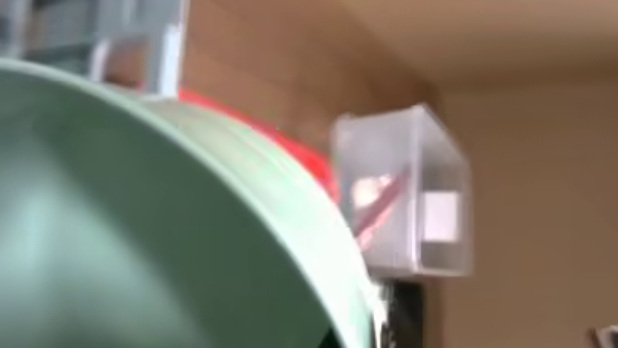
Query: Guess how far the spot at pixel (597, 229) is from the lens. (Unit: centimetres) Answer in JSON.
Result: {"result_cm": 87.7}
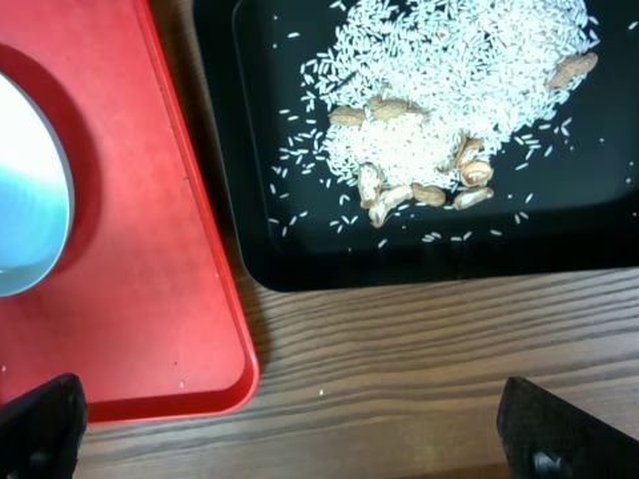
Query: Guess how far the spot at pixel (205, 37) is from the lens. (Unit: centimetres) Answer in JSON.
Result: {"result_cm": 23.9}
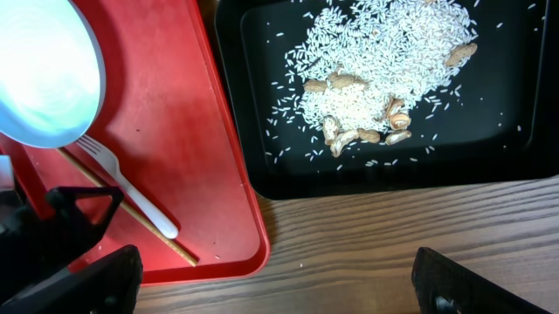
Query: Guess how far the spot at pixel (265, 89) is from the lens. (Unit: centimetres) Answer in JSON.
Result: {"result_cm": 27.8}
